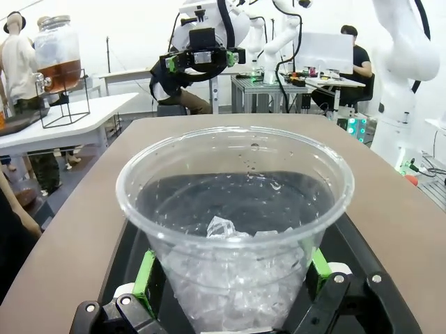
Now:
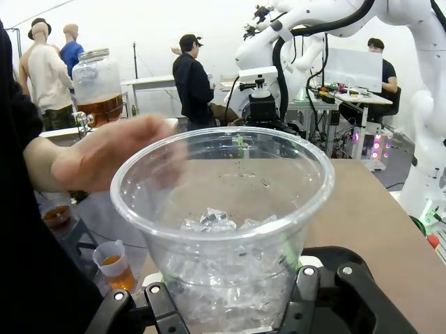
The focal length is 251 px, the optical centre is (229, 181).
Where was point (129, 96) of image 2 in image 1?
[102, 90]
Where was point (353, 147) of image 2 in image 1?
hidden
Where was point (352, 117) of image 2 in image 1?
[325, 102]
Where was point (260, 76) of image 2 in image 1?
[199, 7]
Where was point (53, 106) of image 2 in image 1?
[24, 95]
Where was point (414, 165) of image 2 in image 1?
[382, 111]
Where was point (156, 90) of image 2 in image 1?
[128, 83]
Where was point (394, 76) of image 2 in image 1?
[367, 61]
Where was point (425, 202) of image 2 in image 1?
[398, 151]
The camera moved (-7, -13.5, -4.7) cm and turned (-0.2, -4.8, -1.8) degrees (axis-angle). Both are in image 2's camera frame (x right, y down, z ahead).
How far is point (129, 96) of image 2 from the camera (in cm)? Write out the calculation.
In image 1: (102, 90)
Lens distortion: too large to triangulate
Depth by eye ≈ 322.7 cm
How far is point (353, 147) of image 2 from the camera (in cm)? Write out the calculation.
In image 1: hidden, so can't triangulate
Depth by eye ≈ 242.5 cm
